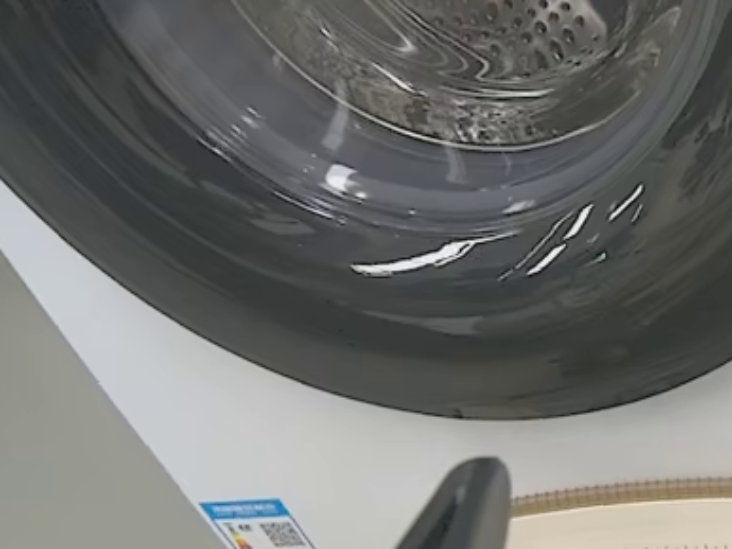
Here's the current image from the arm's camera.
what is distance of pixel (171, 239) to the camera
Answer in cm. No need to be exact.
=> 50 cm
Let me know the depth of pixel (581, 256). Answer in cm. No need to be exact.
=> 42 cm
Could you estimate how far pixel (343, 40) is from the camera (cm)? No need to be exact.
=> 49 cm
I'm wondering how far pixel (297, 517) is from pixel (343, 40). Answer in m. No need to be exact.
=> 0.32 m
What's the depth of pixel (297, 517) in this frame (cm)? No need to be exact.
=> 64 cm
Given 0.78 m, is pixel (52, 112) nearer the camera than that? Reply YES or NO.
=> YES
